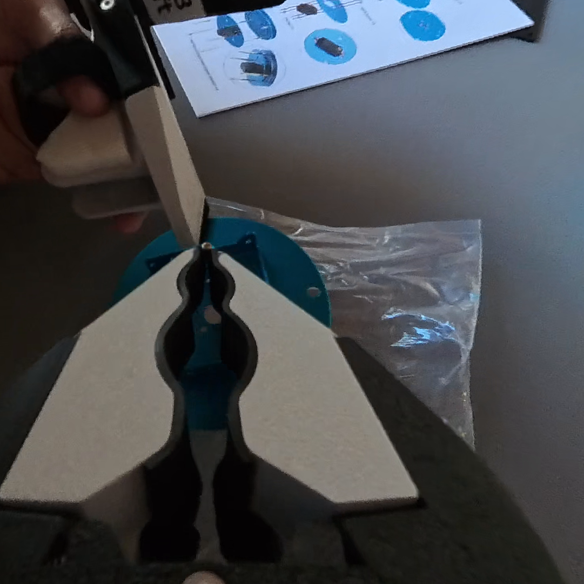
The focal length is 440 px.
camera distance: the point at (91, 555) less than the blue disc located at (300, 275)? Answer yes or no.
yes
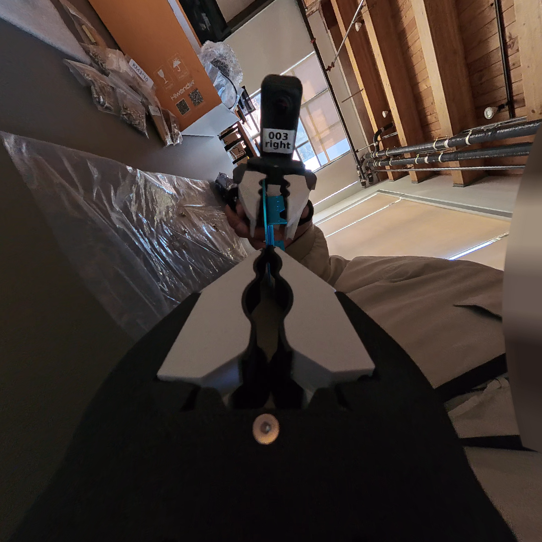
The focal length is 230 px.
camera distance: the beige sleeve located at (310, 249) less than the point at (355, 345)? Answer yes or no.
no
